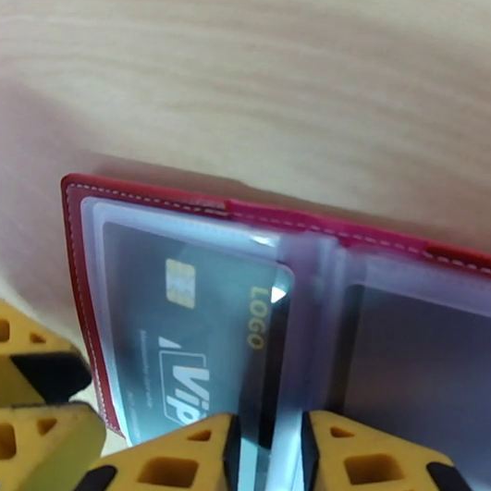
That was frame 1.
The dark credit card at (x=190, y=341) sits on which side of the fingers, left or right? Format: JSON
{"estimate": "left"}
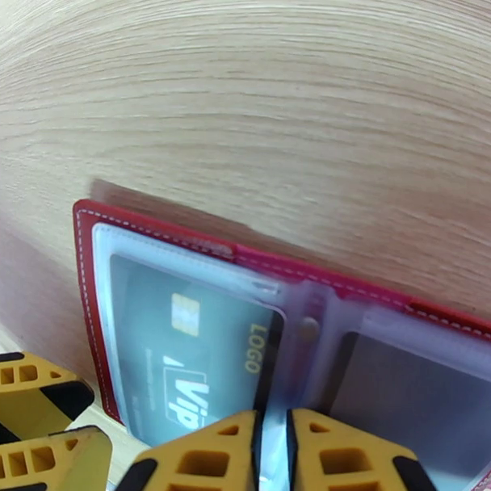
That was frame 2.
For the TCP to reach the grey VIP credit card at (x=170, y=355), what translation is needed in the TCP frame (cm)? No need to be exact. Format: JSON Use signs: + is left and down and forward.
{"left_cm": 3, "down_cm": -1, "forward_cm": 1}
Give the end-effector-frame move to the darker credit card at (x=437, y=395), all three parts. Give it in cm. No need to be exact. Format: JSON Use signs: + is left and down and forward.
{"left_cm": -4, "down_cm": -2, "forward_cm": -1}
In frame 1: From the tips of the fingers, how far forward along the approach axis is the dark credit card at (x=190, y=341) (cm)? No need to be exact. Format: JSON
{"estimate_cm": 2}
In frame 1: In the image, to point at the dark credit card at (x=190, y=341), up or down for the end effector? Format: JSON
{"estimate": "up"}
